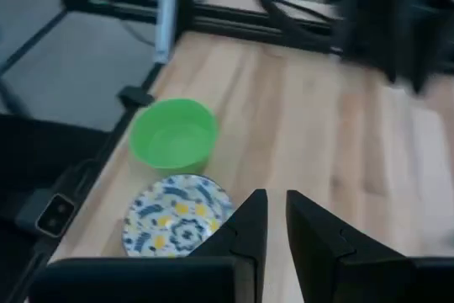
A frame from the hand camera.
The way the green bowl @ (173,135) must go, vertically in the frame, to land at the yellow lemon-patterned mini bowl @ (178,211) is down.
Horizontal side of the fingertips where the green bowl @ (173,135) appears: left
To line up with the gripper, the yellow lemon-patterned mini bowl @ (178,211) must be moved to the right in this image.
